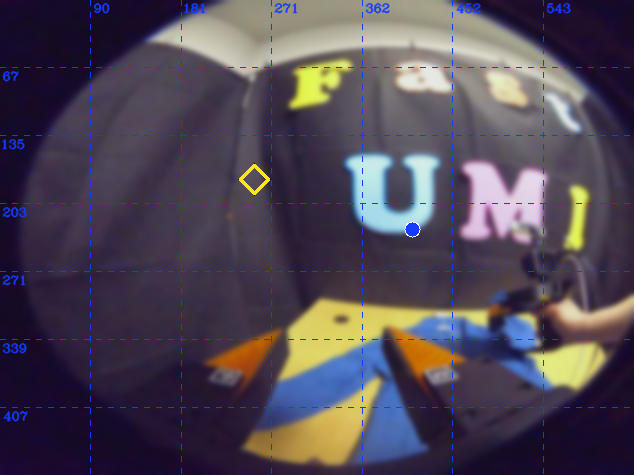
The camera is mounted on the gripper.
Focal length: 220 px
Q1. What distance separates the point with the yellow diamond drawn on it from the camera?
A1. 0.881 m

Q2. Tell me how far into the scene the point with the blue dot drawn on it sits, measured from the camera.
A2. 0.684 m

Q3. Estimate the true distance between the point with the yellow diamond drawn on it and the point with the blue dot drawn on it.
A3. 0.693 m

